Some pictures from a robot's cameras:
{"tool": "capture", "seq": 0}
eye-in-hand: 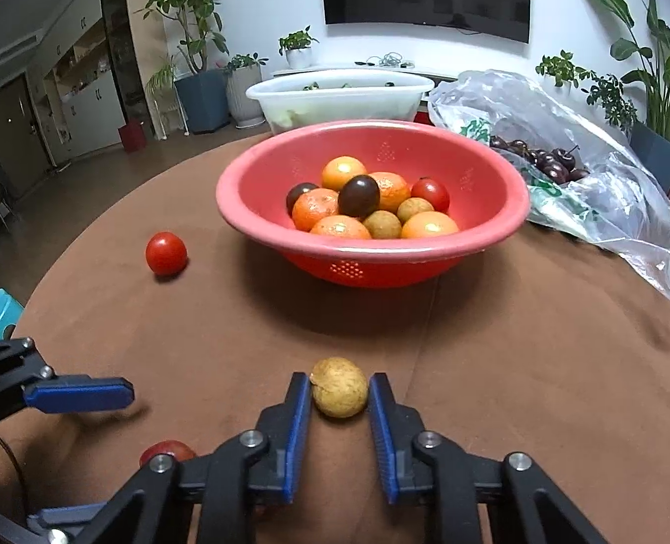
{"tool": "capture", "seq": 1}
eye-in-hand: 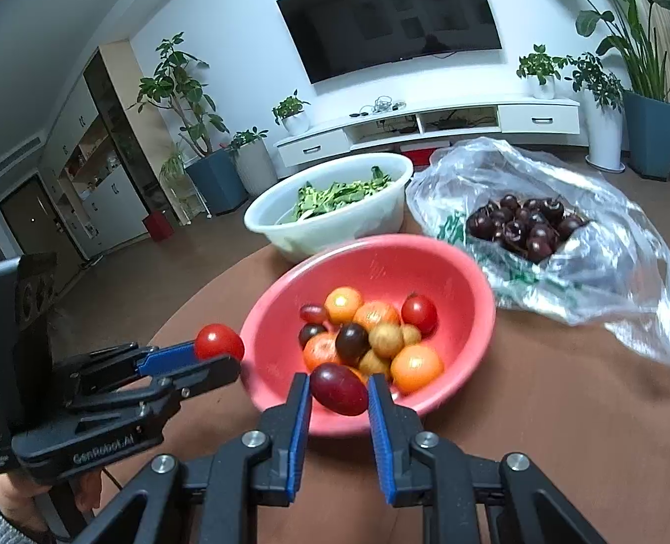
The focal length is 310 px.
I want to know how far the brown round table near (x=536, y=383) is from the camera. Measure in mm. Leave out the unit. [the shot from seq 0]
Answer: 126
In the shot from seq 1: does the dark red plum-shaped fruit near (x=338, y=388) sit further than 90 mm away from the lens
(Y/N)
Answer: Y
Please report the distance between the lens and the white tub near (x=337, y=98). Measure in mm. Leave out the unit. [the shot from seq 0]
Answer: 262
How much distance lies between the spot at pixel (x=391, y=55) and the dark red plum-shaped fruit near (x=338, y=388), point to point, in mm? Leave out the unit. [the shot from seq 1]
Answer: 2213
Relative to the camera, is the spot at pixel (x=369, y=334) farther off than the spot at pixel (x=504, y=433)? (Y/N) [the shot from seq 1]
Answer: Y
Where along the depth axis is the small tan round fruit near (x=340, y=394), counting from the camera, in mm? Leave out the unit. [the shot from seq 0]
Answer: 114
